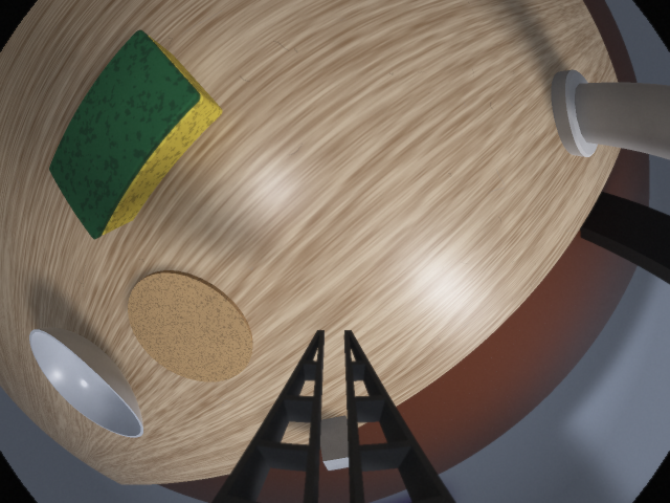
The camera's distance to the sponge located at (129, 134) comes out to 6.7 centimetres.
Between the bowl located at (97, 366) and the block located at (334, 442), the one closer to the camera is the bowl.
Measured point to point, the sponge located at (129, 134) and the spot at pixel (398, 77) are 14.1 centimetres apart.
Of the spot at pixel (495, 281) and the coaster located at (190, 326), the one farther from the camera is the spot at pixel (495, 281).
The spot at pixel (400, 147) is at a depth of 12.7 centimetres.
